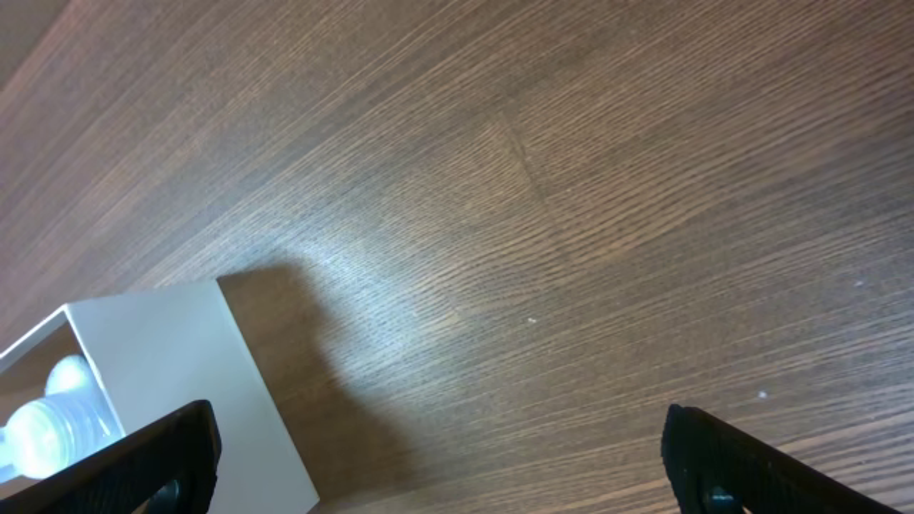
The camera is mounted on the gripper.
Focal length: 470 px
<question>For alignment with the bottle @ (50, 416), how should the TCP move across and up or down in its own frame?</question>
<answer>left: 21.3 cm, then down: 10.7 cm</answer>
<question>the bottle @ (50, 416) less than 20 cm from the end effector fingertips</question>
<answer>no</answer>
